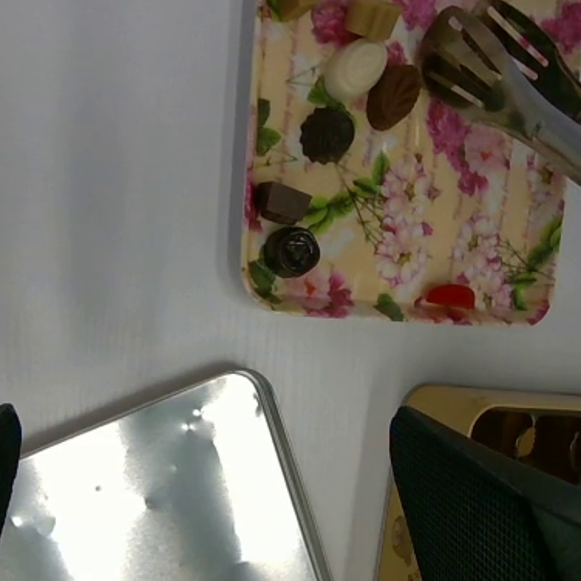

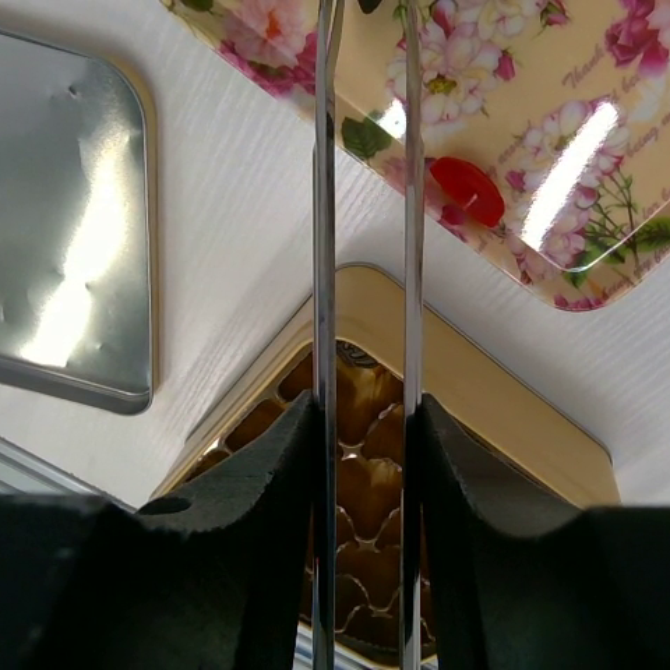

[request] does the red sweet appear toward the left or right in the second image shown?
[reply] right
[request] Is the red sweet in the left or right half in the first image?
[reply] right
